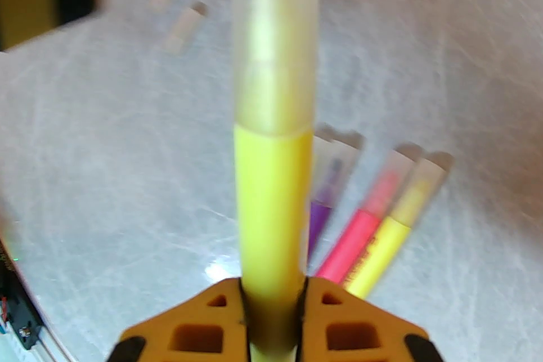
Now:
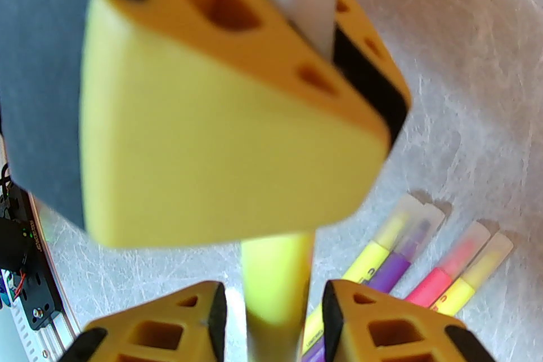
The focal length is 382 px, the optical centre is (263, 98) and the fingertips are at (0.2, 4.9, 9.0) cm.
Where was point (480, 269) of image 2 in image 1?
[409, 203]
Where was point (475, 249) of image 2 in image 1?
[399, 182]
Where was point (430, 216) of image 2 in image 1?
[340, 153]
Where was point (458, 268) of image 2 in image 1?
[383, 206]
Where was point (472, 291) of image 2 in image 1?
[408, 229]
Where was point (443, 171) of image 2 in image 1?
[346, 101]
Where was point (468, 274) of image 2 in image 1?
[397, 211]
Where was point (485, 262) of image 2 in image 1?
[414, 195]
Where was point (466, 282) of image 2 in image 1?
[396, 220]
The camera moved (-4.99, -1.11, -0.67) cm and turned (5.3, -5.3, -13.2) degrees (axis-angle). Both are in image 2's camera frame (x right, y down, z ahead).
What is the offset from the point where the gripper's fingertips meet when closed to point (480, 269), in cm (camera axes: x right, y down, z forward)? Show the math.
Match in image 1: (409, 203)
Lens distortion: too large to triangulate
Depth ≈ 17.3 cm
Right of the camera ≈ 12.5 cm
Down from the camera ≈ 9.8 cm
From the fingertips = (right, down, depth) - fingertips = (12.5, 9.8, 17.3) - (0.2, 4.9, 9.0) = (12.3, 4.9, 8.3) cm
Is that point where the fingertips would close? no
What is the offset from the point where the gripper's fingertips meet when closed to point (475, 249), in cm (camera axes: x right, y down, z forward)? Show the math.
Match in image 1: (399, 182)
Lens distortion: too large to triangulate
Depth ≈ 18.1 cm
Right of the camera ≈ 12.3 cm
Down from the camera ≈ 8.8 cm
From the fingertips = (right, down, depth) - fingertips = (12.3, 8.8, 18.1) - (0.2, 4.9, 9.0) = (12.1, 3.9, 9.1) cm
Is that point where the fingertips would close? no
